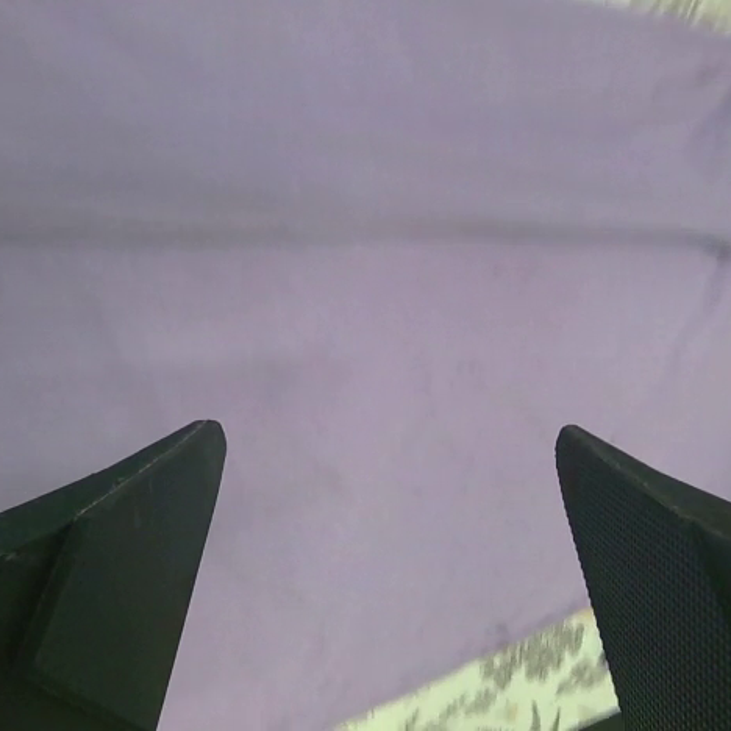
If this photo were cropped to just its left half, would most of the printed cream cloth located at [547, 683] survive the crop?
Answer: no
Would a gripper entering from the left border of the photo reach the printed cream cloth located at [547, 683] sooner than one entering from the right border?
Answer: no
